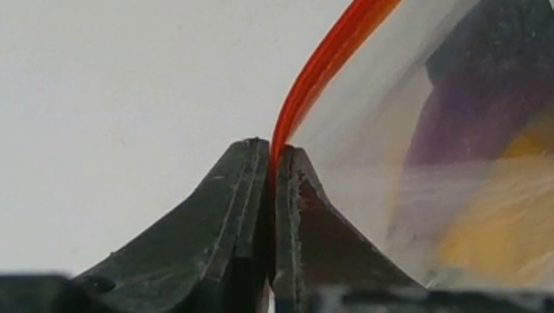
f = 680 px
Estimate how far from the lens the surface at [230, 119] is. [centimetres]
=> About 42.6 centimetres
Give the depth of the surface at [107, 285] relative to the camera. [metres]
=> About 0.076 metres
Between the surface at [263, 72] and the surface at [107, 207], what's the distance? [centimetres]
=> About 12.8 centimetres
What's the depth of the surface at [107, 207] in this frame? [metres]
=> About 0.429 metres
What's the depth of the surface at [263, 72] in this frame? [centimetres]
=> About 43.1 centimetres
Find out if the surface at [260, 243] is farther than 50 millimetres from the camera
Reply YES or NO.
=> YES
